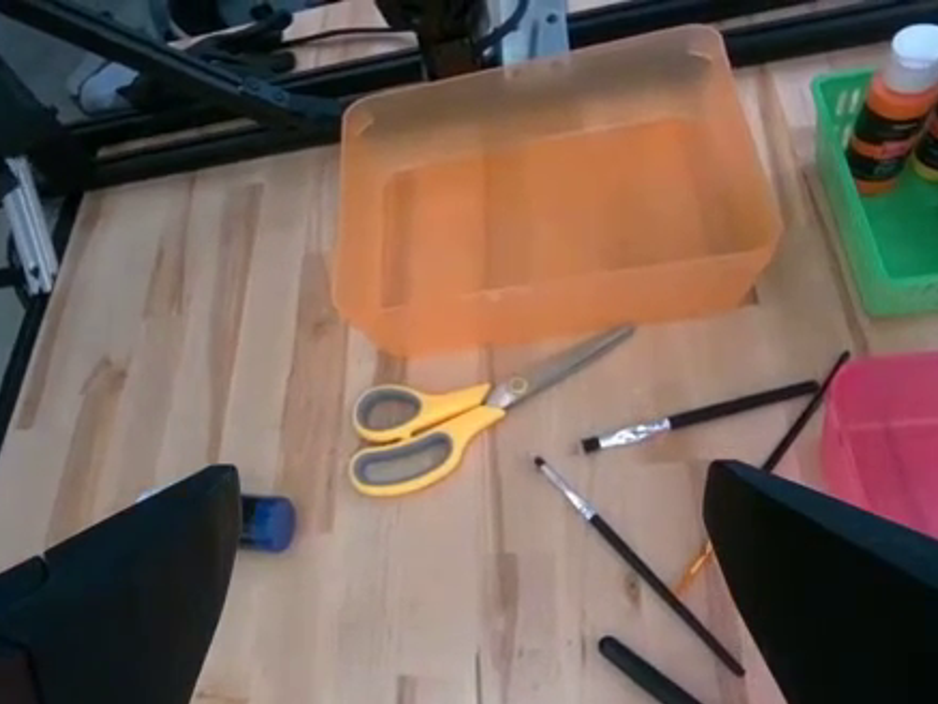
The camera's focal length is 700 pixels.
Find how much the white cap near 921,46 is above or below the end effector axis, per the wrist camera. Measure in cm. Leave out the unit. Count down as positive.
-9.1
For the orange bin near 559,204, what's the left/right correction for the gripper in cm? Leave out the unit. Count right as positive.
+8.5
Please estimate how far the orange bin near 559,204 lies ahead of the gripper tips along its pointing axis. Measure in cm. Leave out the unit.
41.1
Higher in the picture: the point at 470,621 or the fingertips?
The fingertips
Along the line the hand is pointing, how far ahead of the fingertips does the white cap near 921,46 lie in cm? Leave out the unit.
29.7
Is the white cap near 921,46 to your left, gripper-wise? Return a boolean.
False
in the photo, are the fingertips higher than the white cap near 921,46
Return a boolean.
False
